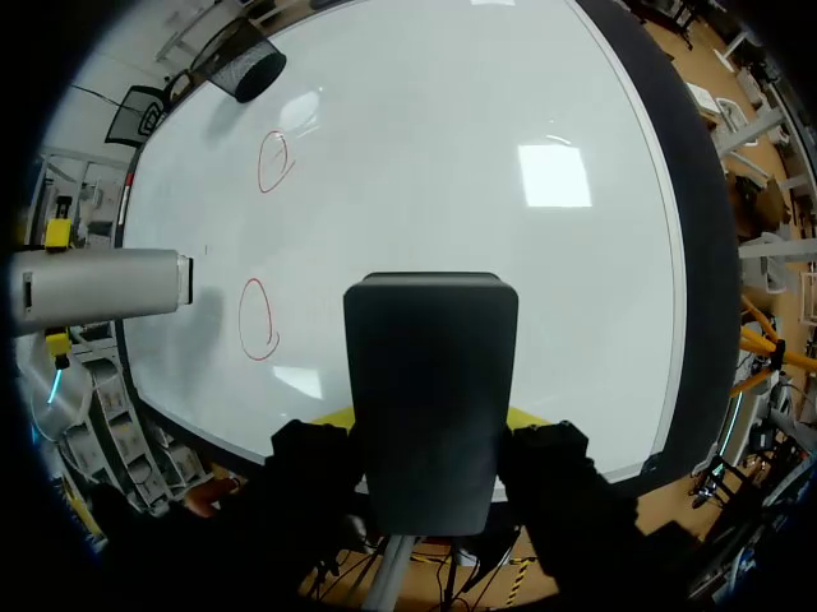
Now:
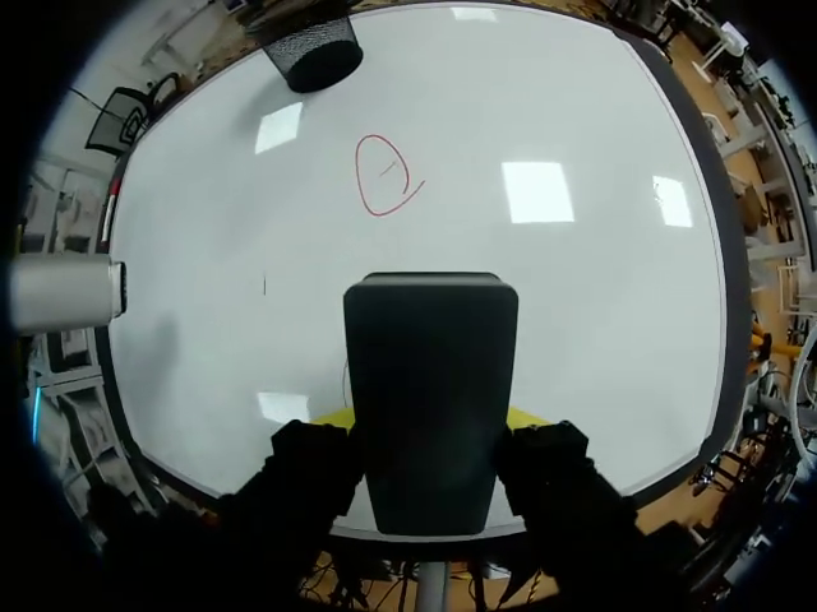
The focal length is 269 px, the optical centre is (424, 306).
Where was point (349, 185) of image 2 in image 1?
[253, 172]
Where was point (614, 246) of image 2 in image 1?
[464, 190]
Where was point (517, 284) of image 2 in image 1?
[348, 235]
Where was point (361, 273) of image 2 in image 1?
[251, 235]
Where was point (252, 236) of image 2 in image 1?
[202, 215]
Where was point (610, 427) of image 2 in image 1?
hidden
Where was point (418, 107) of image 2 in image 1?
[304, 102]
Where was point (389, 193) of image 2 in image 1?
[273, 174]
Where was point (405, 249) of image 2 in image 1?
[275, 215]
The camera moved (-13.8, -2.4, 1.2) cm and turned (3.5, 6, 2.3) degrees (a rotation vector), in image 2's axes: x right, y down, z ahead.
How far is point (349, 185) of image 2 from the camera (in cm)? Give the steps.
Same point in image 1: (253, 172)
Lens distortion: too large to triangulate
Depth ≈ 17.6 cm
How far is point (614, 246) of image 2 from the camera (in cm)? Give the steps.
Same point in image 1: (464, 190)
Lens distortion: too large to triangulate
Depth ≈ 16.4 cm
